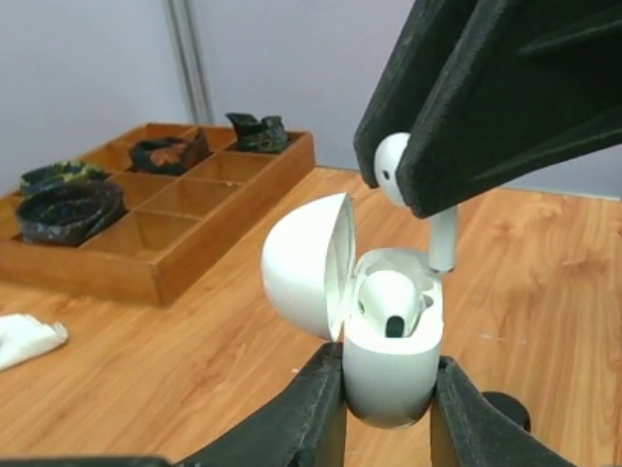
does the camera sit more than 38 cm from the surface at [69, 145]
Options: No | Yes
Yes
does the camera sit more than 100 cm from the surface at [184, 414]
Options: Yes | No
No
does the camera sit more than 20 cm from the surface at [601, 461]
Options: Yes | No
Yes
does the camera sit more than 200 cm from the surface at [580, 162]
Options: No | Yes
No
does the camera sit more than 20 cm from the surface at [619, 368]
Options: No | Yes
Yes
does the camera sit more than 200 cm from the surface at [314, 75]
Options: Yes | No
No
